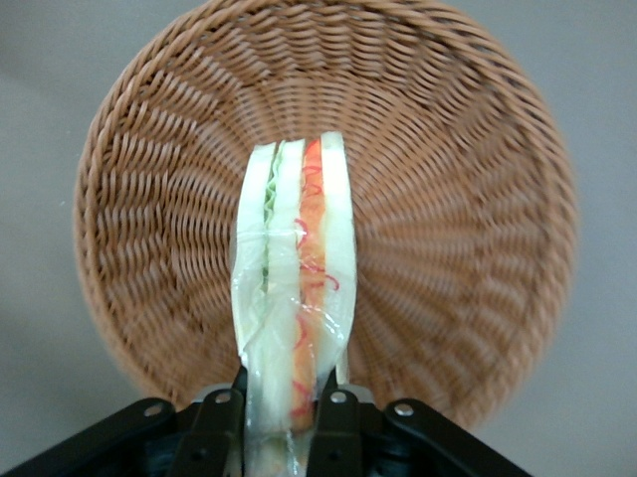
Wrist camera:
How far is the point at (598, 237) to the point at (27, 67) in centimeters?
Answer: ~42.2 cm
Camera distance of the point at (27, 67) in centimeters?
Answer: ~27.6 cm
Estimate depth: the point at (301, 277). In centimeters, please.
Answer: ~15.0 cm
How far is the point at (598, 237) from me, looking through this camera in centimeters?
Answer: ~26.7 cm
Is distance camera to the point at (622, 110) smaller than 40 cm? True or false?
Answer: true
